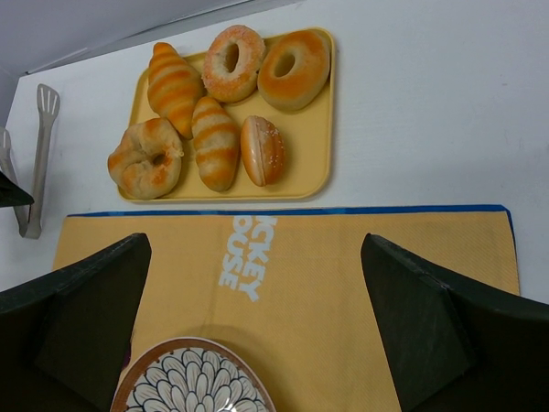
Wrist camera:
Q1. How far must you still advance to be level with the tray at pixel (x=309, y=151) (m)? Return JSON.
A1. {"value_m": 0.221}

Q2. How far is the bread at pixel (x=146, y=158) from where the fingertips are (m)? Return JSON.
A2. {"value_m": 0.358}

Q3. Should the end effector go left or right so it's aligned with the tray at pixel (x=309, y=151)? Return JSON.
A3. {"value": "right"}

